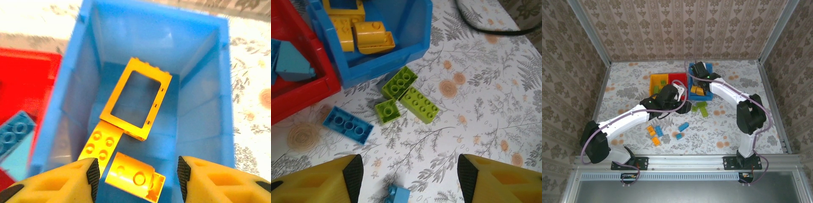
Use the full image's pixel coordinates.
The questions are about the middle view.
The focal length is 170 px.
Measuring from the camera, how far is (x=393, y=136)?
269mm

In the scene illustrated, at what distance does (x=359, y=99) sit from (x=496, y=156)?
0.911 feet

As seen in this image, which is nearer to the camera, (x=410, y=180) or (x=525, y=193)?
(x=525, y=193)

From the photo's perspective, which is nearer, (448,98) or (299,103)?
(299,103)

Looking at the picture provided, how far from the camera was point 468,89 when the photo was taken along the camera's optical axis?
13.73 inches

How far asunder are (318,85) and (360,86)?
0.073 metres

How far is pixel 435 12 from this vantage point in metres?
0.392

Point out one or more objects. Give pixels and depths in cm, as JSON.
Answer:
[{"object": "counter", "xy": [491, 118], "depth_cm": 34.3}]

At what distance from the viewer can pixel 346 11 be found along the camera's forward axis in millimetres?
272

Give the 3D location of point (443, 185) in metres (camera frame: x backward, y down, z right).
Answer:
(-0.268, 0.138, 0.058)

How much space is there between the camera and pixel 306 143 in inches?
8.98

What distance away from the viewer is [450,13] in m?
0.406

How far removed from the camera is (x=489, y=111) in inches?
13.70

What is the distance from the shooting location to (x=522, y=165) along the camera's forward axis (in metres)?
0.330

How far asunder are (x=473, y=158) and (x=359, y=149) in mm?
201

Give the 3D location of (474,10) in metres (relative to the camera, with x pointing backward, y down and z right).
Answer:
(-0.442, -0.248, 0.181)

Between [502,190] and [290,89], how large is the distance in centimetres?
28.0
